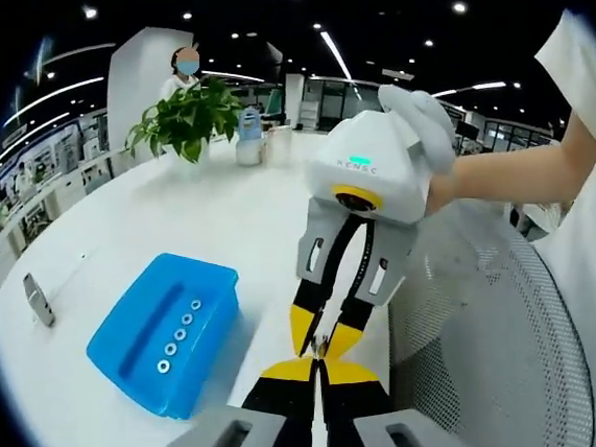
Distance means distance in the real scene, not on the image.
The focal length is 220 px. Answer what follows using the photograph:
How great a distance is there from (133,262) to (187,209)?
0.633ft

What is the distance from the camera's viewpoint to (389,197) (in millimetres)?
96

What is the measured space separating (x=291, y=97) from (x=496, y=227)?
19.339 ft

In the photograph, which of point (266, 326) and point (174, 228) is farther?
point (174, 228)

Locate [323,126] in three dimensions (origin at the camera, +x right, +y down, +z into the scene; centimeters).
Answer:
(59.4, -254.6, 536.4)

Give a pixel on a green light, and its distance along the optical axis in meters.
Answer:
[360, 161], 0.094 meters

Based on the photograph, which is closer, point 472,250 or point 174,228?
point 472,250

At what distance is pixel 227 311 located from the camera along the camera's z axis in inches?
8.20

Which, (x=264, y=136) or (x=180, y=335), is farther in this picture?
(x=264, y=136)

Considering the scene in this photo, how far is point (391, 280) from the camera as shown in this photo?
5.43 inches

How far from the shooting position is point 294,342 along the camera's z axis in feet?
0.521

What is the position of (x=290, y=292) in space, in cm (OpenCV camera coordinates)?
(-1.0, 8.7, 26.7)

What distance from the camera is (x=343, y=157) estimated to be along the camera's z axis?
0.097 metres

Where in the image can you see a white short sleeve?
(590, 93)

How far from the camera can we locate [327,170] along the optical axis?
0.100 metres

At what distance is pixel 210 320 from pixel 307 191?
1.420 feet

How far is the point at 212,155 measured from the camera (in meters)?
0.941

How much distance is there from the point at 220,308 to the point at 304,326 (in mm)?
89

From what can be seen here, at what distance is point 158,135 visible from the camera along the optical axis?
0.529m
